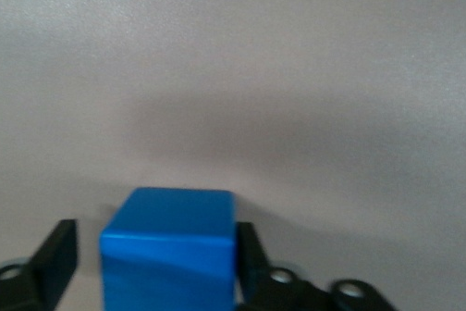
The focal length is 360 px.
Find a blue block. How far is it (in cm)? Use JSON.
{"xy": [168, 243], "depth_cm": 12.7}
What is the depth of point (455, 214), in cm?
15.9
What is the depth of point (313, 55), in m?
0.16
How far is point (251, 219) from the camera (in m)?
0.17
